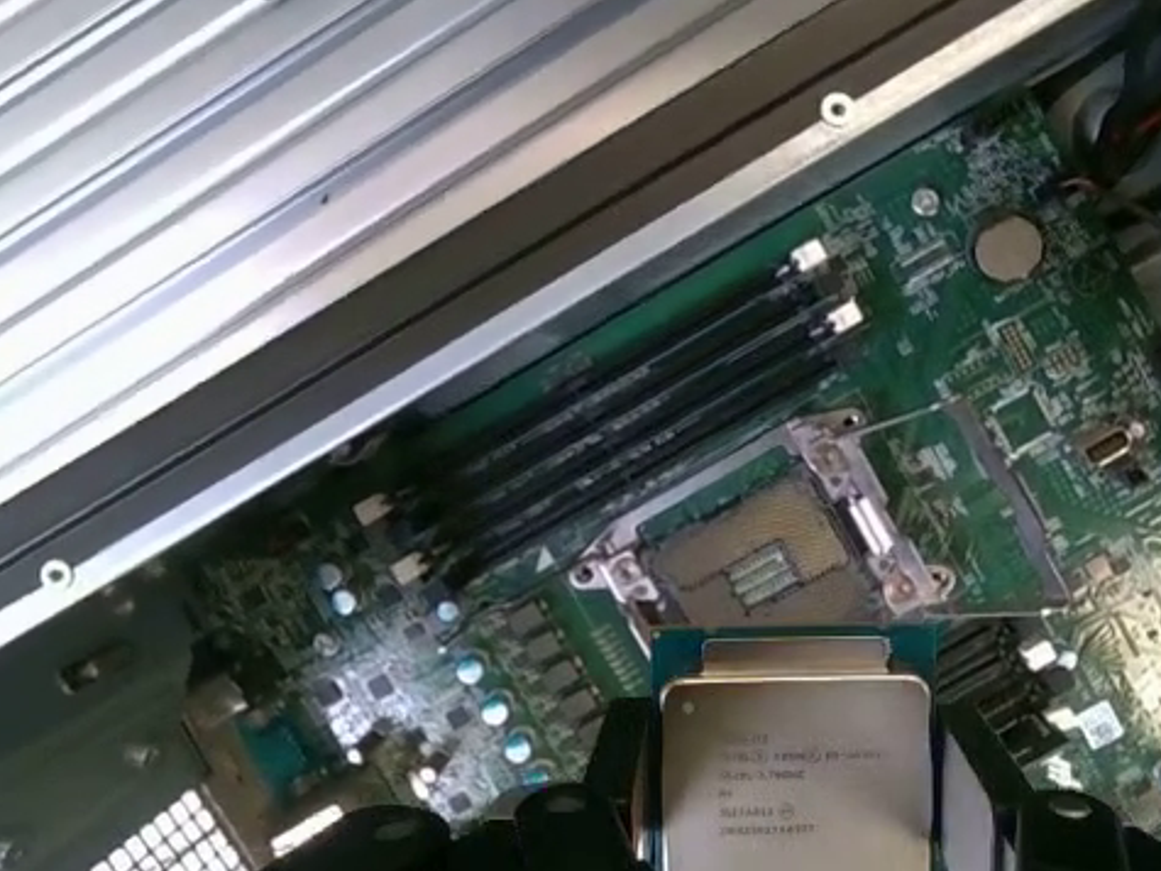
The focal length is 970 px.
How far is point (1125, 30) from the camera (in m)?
0.30
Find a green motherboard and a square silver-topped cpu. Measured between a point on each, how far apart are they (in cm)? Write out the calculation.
Green motherboard: pixel (433, 647), depth ≈ 30.5 cm
Square silver-topped cpu: pixel (798, 740), depth ≈ 13.4 cm
Offset in the image plane ≈ 10.5 cm
Depth offset = 30.5 - 13.4 = 17.1 cm
Total distance = √(offset in the image plane² + depth offset²) = √(10.5² + 17.1²) = 20.1 cm
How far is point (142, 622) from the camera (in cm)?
24.2
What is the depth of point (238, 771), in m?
0.29
